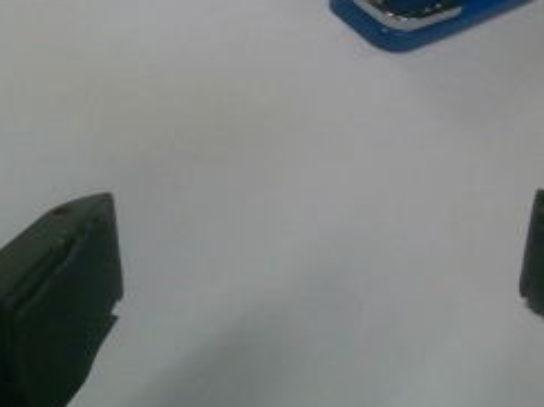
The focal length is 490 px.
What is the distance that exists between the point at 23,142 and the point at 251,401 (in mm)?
128

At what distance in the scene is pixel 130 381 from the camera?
5.32 inches

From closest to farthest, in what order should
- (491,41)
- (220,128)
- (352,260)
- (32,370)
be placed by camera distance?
(32,370)
(352,260)
(220,128)
(491,41)

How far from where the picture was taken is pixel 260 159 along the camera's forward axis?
0.19 meters

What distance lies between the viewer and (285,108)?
20.9 centimetres

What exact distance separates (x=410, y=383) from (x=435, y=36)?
0.18m

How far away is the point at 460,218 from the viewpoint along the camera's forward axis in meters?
0.18

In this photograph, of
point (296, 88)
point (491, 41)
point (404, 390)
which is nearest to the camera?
point (404, 390)

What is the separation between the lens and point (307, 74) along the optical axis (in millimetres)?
225

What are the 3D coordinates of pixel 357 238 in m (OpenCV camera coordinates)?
(0.030, 0.012, 0.171)

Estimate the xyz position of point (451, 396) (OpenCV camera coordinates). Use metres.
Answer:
(0.052, 0.056, 0.141)

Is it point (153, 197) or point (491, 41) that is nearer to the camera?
point (153, 197)

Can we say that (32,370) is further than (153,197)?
No

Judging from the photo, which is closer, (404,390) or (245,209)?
(404,390)

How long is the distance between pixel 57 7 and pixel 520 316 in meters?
0.24

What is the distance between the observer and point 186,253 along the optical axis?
0.529 ft

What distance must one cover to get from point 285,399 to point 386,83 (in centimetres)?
15.1

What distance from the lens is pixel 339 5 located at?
0.825 feet

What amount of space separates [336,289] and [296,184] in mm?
45

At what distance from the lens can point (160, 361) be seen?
139mm

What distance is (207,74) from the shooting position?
21.8cm

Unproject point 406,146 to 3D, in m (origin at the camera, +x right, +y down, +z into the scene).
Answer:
(0.056, -0.024, 0.202)
